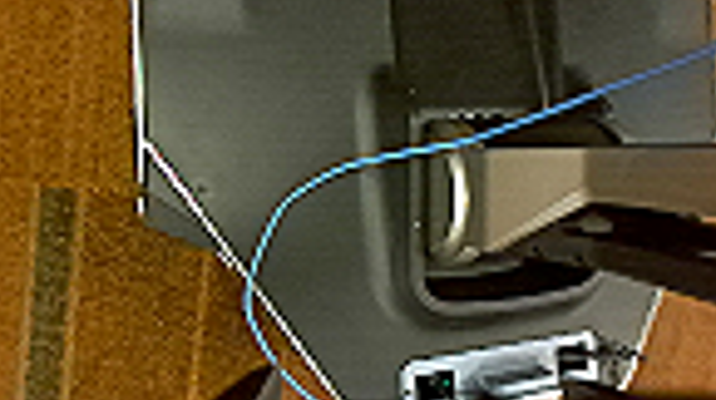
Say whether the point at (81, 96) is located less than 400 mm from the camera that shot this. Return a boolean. False
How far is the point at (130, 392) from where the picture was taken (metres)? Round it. Roughly 0.67 m from the viewpoint.
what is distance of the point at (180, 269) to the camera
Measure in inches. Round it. Roughly 26 in from the viewpoint.
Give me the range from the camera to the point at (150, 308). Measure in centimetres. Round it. Its depth is about 67 cm.
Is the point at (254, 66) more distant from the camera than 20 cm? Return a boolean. True
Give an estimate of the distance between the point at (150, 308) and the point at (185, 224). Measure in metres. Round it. Looks like 0.36 m.
